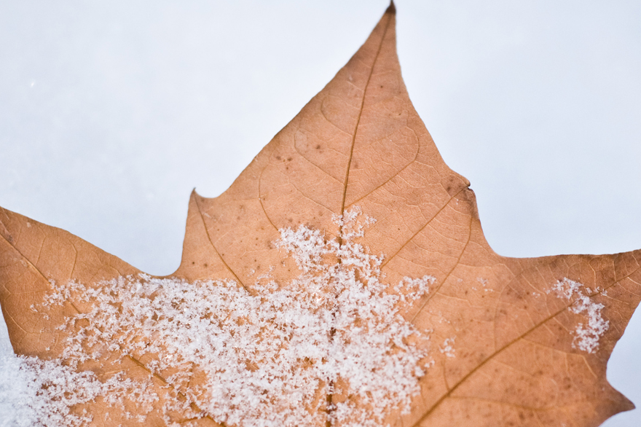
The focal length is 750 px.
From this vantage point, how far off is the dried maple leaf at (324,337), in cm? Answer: The dried maple leaf at (324,337) sits about 12.9 cm away.
